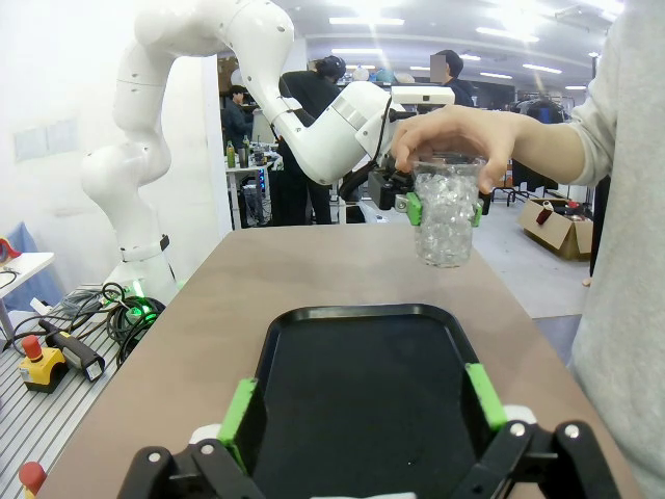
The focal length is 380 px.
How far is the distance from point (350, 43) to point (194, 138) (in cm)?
447.4

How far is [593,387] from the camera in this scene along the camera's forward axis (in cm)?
32.6

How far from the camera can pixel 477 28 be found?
426.4cm

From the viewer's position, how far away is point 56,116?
1.680 m

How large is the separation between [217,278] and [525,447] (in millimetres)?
664

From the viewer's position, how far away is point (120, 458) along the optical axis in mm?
302

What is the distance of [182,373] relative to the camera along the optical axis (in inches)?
17.00

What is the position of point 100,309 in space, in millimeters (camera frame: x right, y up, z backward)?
(-503, -106, -740)

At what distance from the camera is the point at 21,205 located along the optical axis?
183.3cm

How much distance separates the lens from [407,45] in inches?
200.15

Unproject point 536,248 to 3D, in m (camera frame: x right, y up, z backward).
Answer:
(1.814, 0.108, -2.926)

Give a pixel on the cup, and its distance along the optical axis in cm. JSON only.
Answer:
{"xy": [445, 216], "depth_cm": 35.3}

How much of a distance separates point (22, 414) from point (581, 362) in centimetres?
87.0

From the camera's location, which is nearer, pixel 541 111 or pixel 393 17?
pixel 541 111

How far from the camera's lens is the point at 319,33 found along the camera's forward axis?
5.006 m

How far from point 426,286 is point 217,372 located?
0.362 meters

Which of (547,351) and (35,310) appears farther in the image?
(35,310)
